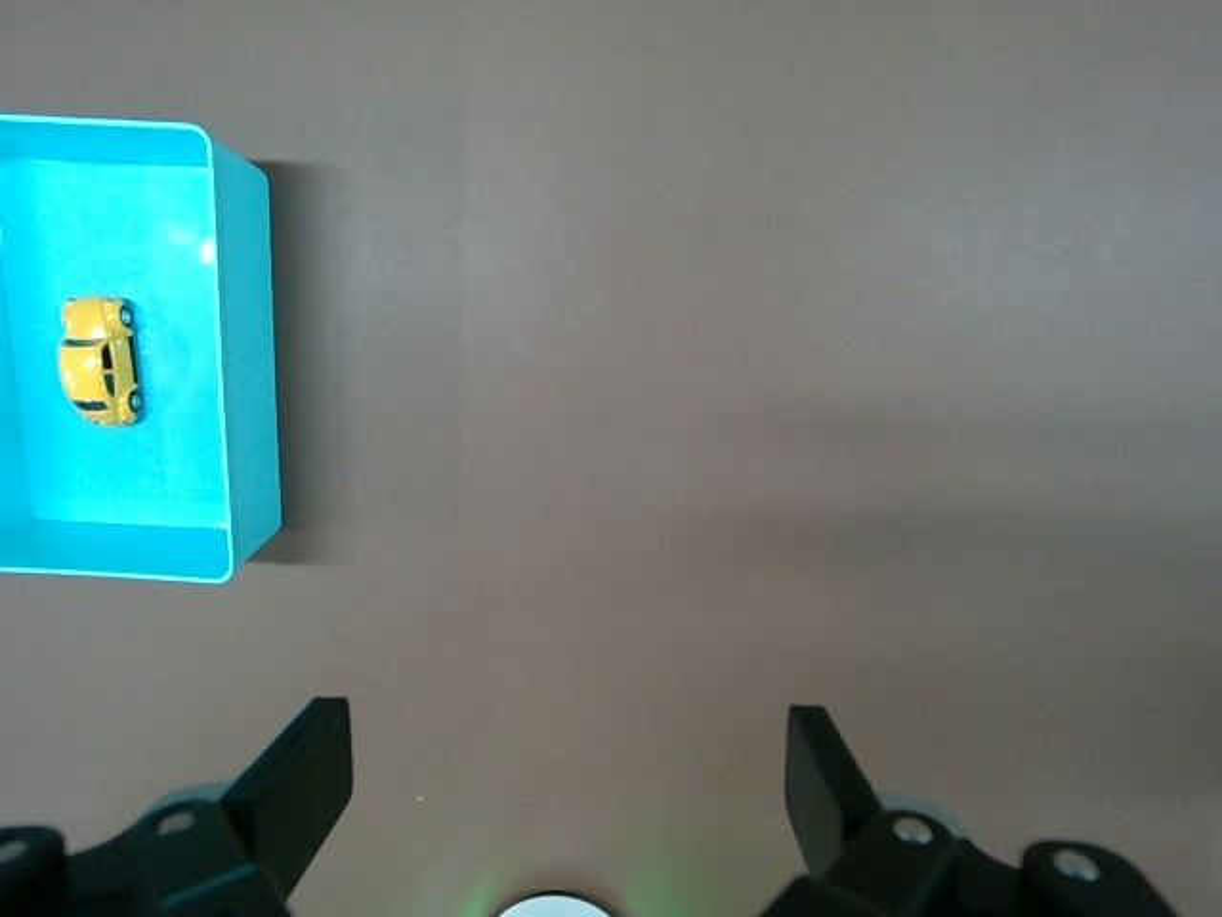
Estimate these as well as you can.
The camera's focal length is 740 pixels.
Longest side of the yellow beetle car at pixel (x=100, y=381) — how long? A rough figure will do.
Answer:
4in
How far off is the yellow beetle car at pixel (x=100, y=381) from the turquoise bin at pixel (x=138, y=211)? A rough figure will do.
Answer:
6in
Give the depth of the yellow beetle car at pixel (x=100, y=381) relative to the camera. A rough figure will do.
Answer:
23in
